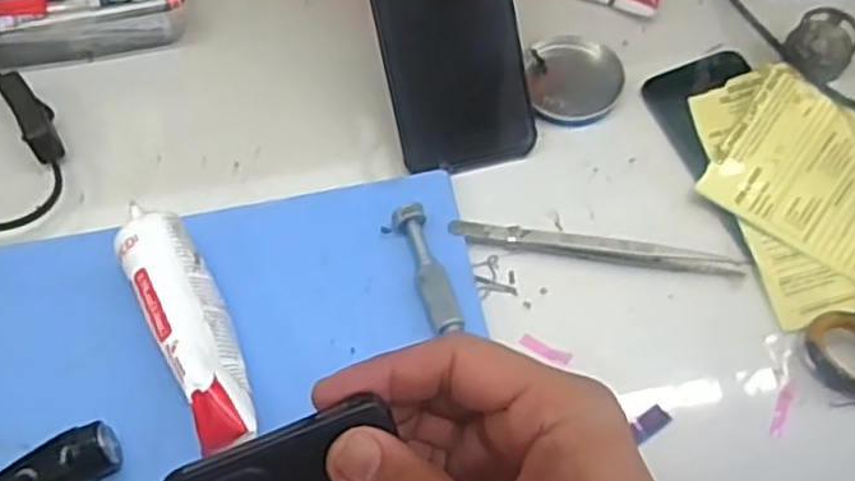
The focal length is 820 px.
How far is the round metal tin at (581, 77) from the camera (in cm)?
49.4
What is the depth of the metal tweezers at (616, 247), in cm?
44.2
